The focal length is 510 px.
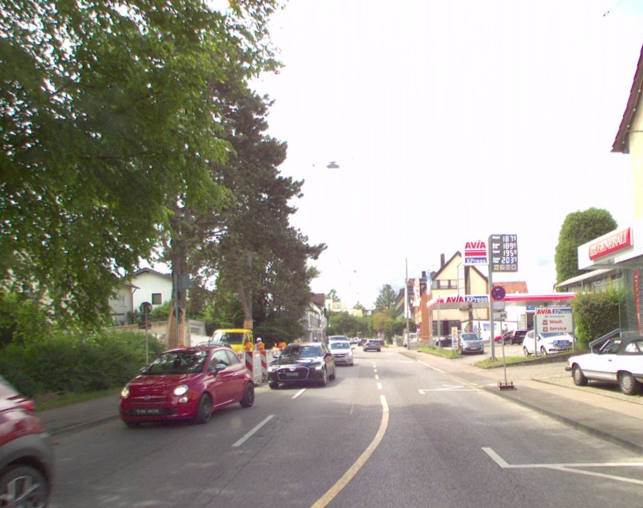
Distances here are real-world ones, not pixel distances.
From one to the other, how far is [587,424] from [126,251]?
14.0 metres

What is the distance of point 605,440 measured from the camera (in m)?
6.70

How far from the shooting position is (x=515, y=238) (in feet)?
81.9

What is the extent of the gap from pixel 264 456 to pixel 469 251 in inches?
810

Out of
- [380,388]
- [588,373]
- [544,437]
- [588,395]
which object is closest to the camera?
[544,437]

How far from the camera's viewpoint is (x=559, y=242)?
7123 centimetres

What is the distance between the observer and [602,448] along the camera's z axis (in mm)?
6236

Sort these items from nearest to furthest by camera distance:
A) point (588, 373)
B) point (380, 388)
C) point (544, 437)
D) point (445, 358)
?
point (544, 437) → point (588, 373) → point (380, 388) → point (445, 358)

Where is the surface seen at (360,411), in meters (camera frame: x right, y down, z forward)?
(0.84, 3.21, 10.24)

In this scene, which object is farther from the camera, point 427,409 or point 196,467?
point 427,409

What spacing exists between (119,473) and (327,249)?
24892mm

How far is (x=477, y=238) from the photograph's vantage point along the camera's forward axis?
82.4 feet

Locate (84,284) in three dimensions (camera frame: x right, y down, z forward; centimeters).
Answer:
(-711, 106, 1705)

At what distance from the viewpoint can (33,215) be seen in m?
12.3

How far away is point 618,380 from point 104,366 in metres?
14.3

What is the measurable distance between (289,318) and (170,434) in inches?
1773

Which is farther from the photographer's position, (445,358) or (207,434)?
(445,358)

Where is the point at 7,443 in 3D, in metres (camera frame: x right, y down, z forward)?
(-2.23, 1.37, 3.90)

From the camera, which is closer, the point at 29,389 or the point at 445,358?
the point at 29,389

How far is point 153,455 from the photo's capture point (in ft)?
23.1

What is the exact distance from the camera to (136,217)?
14188mm

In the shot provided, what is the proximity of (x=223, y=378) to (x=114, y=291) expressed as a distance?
23.4ft

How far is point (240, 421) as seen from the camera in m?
9.66
